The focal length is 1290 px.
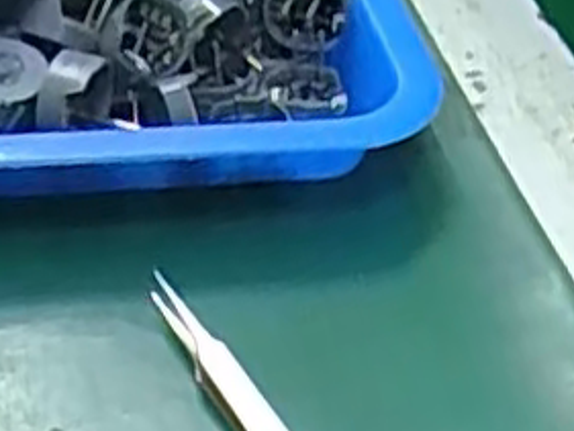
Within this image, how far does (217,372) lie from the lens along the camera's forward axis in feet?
1.082

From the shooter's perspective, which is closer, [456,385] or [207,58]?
[456,385]

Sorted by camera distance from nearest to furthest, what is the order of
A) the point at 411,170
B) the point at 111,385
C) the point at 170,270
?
the point at 111,385
the point at 170,270
the point at 411,170

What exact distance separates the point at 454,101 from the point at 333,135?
7.9 cm

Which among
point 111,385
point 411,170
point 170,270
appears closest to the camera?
point 111,385

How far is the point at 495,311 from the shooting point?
1.196 ft

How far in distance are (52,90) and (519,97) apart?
17.0 cm

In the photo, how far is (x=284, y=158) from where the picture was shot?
0.384 meters

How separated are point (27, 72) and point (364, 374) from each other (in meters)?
0.134

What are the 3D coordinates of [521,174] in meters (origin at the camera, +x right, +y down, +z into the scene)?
(0.073, -0.013, 0.410)

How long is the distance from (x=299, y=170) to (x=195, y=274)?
0.055 meters

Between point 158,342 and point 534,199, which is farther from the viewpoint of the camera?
point 534,199

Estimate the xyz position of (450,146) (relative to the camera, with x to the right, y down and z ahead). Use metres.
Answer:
(0.053, -0.023, 0.428)

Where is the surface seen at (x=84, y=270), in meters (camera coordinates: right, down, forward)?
(-0.058, 0.016, 0.368)

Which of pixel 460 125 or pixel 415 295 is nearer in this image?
pixel 415 295

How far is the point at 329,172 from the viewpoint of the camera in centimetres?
41.4

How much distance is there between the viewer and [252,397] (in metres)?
0.322

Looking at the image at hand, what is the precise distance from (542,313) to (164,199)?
11.9cm

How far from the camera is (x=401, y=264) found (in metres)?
0.380

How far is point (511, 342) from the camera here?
35.6cm

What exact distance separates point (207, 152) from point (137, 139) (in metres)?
0.020

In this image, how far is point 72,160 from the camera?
36.5cm

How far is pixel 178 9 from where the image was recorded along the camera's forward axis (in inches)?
15.97
